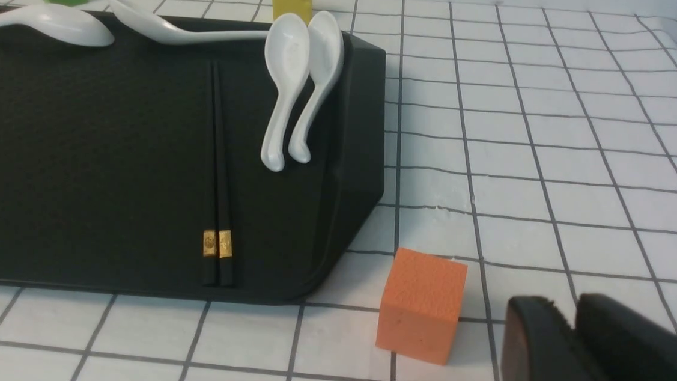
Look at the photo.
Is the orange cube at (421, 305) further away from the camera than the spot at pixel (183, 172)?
No

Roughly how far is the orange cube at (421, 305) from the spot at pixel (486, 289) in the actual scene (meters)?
About 0.065 m

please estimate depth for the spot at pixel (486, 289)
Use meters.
About 0.284 m

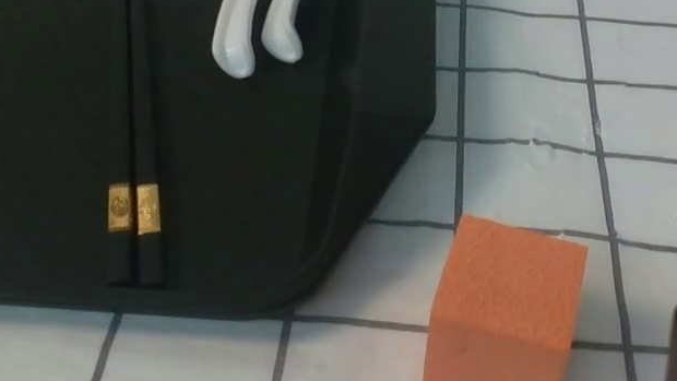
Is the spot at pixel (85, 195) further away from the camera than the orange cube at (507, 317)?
Yes

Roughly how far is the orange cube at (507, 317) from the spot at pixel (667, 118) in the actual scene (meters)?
About 0.135 m

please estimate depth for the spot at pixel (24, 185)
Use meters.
About 0.314 m

